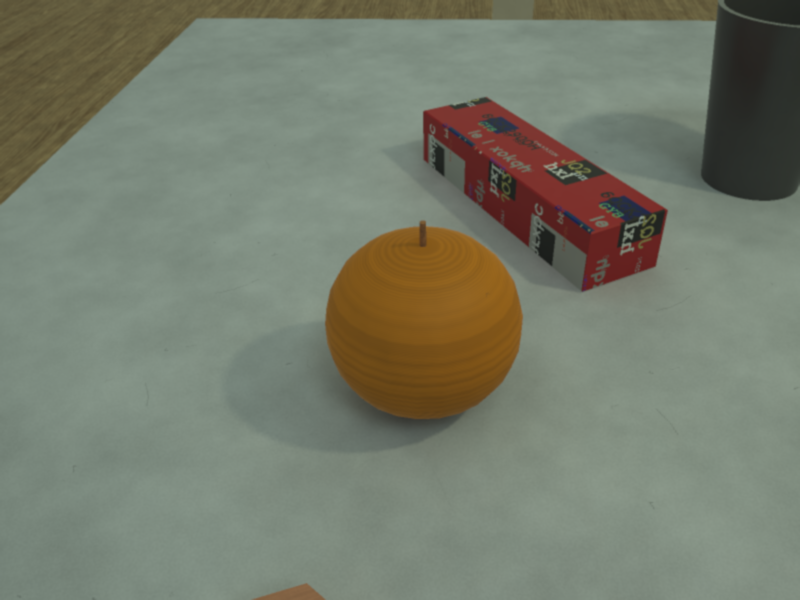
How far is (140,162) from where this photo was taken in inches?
20.16

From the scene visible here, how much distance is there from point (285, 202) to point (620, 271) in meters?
0.204

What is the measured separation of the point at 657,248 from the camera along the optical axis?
388mm

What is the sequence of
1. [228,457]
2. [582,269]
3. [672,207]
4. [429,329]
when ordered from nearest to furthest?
1. [429,329]
2. [228,457]
3. [582,269]
4. [672,207]

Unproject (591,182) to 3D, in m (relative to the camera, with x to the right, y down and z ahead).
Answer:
(0.102, -0.062, 0.399)

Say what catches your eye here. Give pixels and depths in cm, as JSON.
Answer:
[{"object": "box", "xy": [544, 192], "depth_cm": 39.2}]

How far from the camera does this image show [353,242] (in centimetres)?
42.4

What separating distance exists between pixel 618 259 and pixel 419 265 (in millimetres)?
146

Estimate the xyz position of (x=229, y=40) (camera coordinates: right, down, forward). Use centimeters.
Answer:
(-16.3, -24.8, 71.9)

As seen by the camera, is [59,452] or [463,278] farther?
[59,452]

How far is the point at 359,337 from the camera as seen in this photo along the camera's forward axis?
275mm

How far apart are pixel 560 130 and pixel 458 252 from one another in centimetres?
29.0

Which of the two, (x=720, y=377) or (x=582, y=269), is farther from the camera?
(x=582, y=269)

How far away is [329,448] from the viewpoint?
0.986ft

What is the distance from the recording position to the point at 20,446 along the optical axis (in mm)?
305

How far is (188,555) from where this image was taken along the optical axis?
262mm

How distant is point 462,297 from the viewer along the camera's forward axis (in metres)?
0.270
